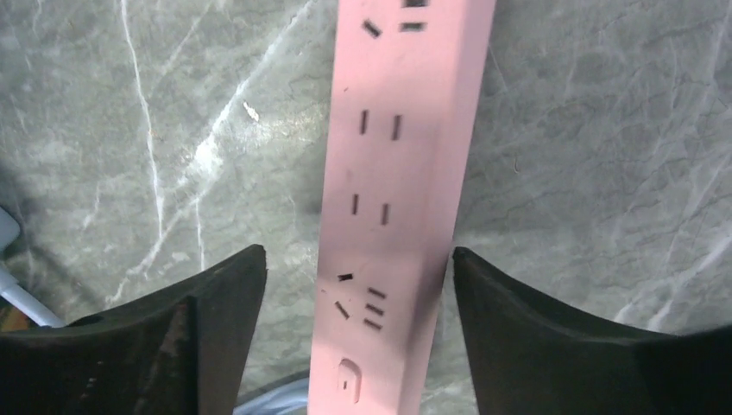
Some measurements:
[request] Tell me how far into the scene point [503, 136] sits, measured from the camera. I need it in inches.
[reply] about 5.9 inches
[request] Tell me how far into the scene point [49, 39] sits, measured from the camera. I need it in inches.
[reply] about 6.2 inches
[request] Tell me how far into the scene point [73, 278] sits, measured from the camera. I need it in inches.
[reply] about 7.9 inches
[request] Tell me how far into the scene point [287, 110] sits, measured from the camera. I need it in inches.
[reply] about 6.2 inches
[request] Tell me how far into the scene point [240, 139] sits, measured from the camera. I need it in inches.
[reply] about 6.4 inches
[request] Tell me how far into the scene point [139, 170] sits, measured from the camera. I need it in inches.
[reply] about 6.8 inches
